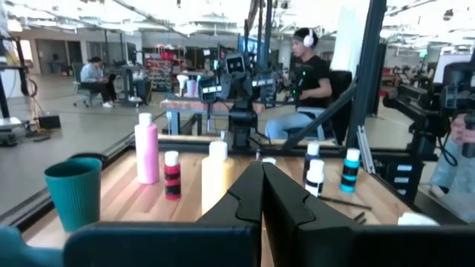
Q: To close up the space between the gripper and the yellow bottle, which way should the gripper move sideways?
A: left
Q: Can you tell if the white cap @ x=218, y=145 is to the left of your hand?
A: yes
